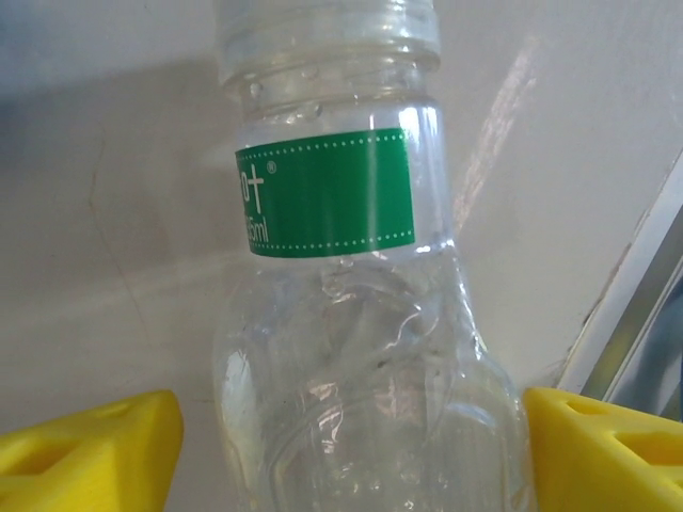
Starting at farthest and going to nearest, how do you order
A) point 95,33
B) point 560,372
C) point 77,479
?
point 560,372 → point 95,33 → point 77,479

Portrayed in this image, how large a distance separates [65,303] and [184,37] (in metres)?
0.076

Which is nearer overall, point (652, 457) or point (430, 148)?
point (652, 457)

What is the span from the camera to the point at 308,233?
66mm

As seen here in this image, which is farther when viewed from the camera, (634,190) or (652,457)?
(634,190)

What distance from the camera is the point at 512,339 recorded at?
0.125m

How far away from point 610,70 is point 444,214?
0.058 metres

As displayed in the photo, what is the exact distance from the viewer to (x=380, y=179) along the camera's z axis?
65 mm

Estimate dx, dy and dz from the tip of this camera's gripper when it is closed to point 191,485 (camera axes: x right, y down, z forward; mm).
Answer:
(-48, 36, 34)

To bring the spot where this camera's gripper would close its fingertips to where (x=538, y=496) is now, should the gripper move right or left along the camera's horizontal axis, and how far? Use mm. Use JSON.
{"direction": "right", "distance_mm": 40}

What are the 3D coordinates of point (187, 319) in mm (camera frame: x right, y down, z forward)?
(-43, 18, 116)

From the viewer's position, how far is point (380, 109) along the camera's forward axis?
0.065m

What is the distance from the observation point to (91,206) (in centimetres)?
10.8

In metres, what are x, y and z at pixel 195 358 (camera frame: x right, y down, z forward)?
(-0.041, 0.029, 0.119)

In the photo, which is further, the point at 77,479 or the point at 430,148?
the point at 430,148

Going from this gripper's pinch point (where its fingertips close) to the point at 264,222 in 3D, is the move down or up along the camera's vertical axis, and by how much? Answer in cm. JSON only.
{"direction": "up", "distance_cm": 4.0}

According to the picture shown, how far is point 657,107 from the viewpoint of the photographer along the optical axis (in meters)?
0.113

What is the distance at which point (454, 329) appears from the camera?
0.119 meters

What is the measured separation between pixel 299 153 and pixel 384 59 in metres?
0.020

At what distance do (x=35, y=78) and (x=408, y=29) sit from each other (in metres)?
0.092

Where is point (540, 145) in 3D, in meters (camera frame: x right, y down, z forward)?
(0.054, -0.030, 0.113)

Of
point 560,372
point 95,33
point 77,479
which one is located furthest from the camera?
point 560,372

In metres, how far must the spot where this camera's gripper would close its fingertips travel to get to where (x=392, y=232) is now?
0.047

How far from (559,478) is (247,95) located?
0.089 metres

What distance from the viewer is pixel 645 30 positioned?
109 mm

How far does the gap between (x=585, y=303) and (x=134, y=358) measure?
0.132 meters

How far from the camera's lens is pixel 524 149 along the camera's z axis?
11.3cm
